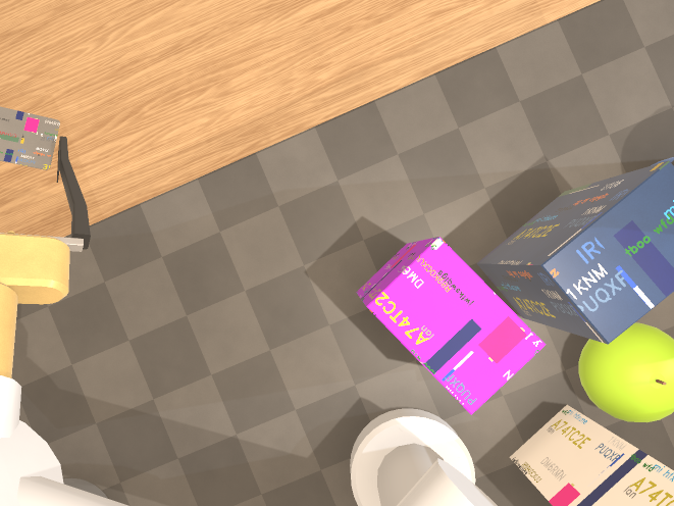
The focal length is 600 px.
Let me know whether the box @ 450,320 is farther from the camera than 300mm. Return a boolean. true
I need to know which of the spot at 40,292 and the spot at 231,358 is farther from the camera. the spot at 231,358
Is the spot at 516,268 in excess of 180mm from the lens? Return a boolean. true
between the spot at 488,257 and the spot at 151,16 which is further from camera the spot at 151,16
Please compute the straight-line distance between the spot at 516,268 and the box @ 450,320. approx. 88mm
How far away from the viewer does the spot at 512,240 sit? approx. 521mm
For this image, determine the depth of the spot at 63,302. approx. 544mm
